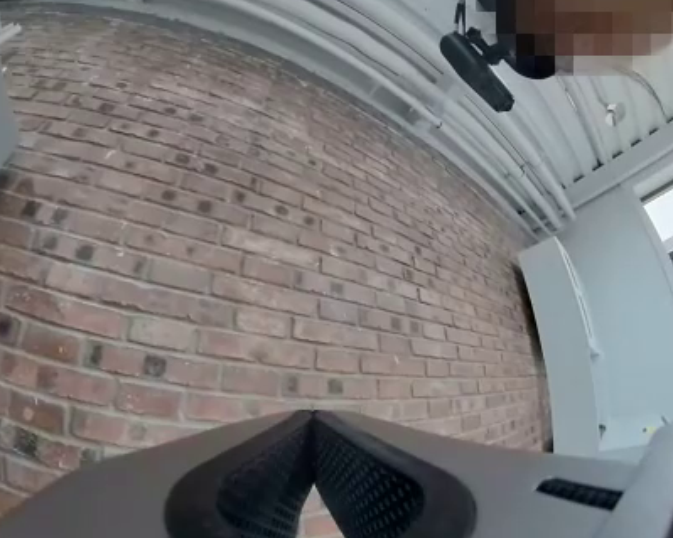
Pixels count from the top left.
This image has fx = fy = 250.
Query: Give me the range from the camera to the spot at pixel (417, 118).
(a) 29.8 centimeters
(b) 143.9 centimeters
(c) 316.4 centimeters
(d) 65.5 centimeters
Result: (b)
Query: Depth check: which is nearer the camera, the spot at pixel (328, 147) or the spot at pixel (523, 102)?
(a) the spot at pixel (523, 102)
(b) the spot at pixel (328, 147)
Result: (b)
Query: Given the spot at pixel (456, 451) and the spot at pixel (432, 262), return the one closer to the camera.
(a) the spot at pixel (456, 451)
(b) the spot at pixel (432, 262)
Result: (a)
Query: distance camera the spot at pixel (257, 129)
(a) 72.7 centimeters
(b) 39.6 centimeters
Result: (a)
